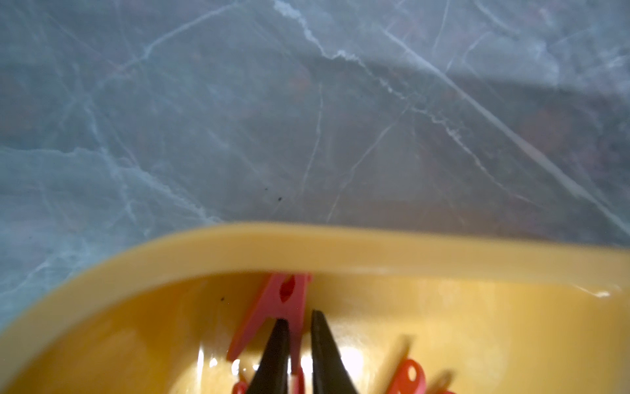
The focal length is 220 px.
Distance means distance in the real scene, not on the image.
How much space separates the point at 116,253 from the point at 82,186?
0.095 feet

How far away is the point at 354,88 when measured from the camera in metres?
0.097

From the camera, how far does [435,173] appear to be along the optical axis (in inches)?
4.04

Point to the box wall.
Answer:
(307, 245)

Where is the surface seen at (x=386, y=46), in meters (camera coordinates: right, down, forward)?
(0.036, -0.063, 0.097)

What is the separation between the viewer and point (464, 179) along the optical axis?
10.4cm

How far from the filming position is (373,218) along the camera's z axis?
10.1 cm

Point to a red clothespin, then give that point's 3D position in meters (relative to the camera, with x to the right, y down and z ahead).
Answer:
(286,296), at (-0.008, 0.038, 0.092)

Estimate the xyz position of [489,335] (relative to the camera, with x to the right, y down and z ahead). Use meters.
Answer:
(0.088, 0.061, 0.105)

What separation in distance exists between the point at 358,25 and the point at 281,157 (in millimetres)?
63

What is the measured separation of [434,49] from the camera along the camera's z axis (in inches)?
3.91

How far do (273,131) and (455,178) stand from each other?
8.7cm

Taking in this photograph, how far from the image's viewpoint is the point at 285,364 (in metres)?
0.067

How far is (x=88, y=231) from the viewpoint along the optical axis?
3.55 inches

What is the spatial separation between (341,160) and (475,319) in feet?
0.311

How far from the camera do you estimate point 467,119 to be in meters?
0.103
